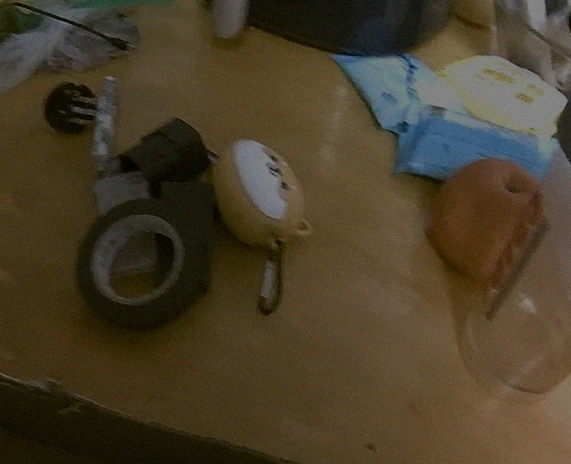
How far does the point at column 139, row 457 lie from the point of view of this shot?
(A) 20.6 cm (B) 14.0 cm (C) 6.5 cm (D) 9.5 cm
(A)
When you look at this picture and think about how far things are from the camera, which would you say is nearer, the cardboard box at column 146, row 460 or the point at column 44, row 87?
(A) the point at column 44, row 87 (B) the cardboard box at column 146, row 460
(B)
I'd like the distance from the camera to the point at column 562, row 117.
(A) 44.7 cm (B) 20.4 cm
(B)
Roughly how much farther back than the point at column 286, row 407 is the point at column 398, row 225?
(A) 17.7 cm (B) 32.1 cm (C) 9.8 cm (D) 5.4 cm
(C)
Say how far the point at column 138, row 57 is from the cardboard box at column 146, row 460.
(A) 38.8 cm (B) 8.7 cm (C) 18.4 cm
(A)
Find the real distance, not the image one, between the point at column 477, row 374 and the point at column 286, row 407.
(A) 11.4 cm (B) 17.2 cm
(A)
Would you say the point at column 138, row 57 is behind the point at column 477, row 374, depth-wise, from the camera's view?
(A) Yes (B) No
(A)
